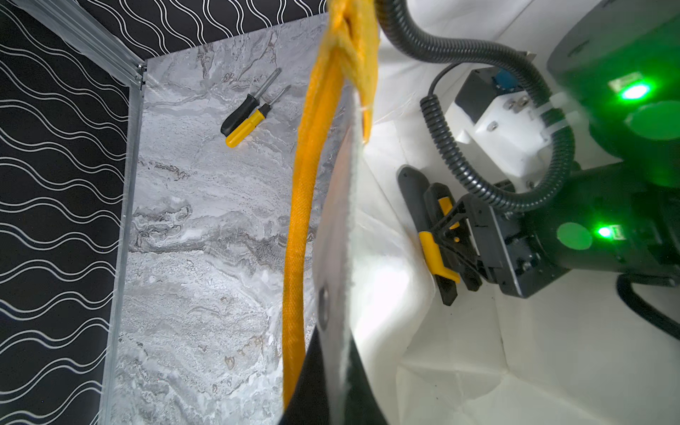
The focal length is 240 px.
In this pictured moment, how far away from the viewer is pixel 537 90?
14.0 cm

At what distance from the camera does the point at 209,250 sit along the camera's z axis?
1.185ft

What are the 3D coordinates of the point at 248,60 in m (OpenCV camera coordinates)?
(-0.161, -0.245, 0.438)

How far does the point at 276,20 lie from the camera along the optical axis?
1.504 ft

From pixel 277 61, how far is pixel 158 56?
10.34 inches

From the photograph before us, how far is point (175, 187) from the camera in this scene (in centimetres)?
40.1

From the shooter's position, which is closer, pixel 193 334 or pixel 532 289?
pixel 532 289

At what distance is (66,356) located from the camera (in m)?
0.332

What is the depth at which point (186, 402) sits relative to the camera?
31.4 centimetres

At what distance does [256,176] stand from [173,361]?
0.270 m

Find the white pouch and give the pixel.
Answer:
[423,331]

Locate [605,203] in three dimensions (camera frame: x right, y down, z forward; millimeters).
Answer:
(147, 1, 129)

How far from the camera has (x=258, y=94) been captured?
1.332 feet

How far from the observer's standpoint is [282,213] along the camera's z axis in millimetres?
356

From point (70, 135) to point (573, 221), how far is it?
64.3 centimetres

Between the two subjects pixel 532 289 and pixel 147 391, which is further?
pixel 147 391

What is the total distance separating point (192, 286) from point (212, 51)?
403 mm
